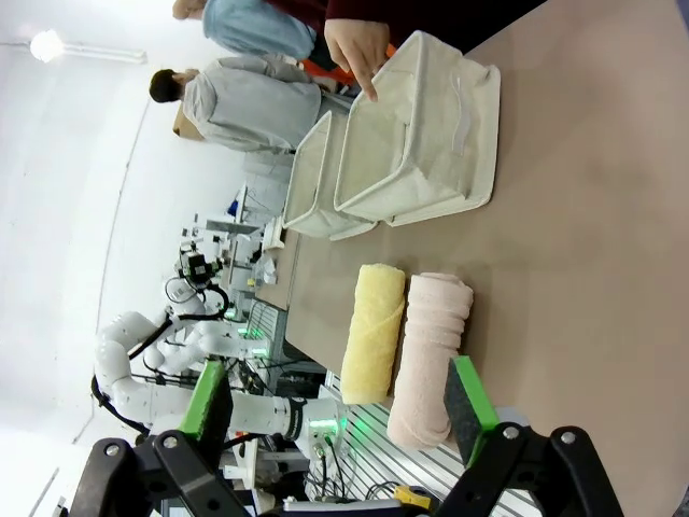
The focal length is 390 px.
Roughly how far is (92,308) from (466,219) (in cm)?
494.5

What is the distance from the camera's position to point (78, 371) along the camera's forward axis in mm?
3990

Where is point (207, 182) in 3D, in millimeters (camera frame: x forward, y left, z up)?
(4765, 1783, 1070)

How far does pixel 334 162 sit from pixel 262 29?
1.453 meters

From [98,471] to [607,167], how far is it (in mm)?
421

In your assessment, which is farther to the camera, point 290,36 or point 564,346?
point 290,36

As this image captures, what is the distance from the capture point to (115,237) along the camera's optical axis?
4.285 metres

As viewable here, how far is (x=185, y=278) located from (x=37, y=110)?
15.802 feet

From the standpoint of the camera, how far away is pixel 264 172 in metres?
5.029

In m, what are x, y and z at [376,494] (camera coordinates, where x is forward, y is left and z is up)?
(0.818, -0.074, -0.545)

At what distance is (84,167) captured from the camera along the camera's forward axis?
159.94 inches

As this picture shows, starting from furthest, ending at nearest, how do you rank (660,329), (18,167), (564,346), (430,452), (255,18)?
(18,167)
(255,18)
(430,452)
(564,346)
(660,329)

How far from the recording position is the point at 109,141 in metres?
4.192

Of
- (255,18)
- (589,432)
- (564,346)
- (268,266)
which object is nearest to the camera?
(589,432)

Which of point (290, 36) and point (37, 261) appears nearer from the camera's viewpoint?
point (290, 36)

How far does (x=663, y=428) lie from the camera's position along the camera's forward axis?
215mm

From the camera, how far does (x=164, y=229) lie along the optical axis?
4.543 m

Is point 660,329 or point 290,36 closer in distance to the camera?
point 660,329

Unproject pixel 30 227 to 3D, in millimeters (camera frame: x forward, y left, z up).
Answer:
(3741, 3931, 470)

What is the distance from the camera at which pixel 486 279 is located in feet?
1.510

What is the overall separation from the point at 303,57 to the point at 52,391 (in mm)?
4810

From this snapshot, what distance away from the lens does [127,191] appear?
4.340m

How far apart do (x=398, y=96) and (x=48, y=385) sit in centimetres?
529.4
